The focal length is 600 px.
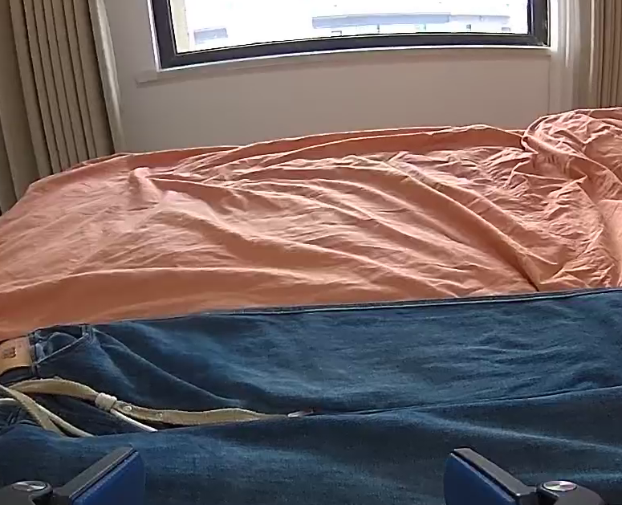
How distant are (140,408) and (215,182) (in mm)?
637

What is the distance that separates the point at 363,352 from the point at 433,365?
0.074 meters

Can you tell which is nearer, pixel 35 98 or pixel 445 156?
pixel 445 156

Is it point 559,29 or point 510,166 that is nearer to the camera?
point 510,166

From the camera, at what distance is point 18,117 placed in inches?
67.57

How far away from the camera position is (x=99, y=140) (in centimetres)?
177.6

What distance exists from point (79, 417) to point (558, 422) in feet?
1.373

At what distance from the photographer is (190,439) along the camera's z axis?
449mm

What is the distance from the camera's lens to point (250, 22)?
2018mm

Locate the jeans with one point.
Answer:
(371, 405)

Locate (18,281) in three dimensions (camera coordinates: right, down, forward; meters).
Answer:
(-0.385, 0.031, 0.716)

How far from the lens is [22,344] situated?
0.585m

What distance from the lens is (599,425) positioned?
0.445m

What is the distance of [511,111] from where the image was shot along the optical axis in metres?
2.027

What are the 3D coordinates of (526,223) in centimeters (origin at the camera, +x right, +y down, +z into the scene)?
(32.4, -4.8, 85.6)

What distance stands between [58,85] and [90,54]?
5.45 inches

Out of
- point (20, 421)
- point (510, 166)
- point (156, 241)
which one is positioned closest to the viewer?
point (20, 421)

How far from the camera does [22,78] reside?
1.649m
